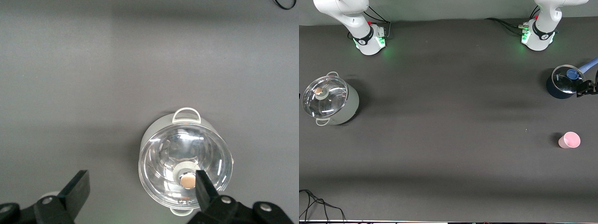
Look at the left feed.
### Depth comparison between the spot at (201, 181) and the spot at (185, 93): which is farther?
the spot at (185, 93)

### i need the depth for the spot at (37, 192)
63.8 cm

### How far is the spot at (250, 154) from me, looking through this camera?
58.9 cm

### Quick one: depth of the spot at (34, 23)?
52.6 cm

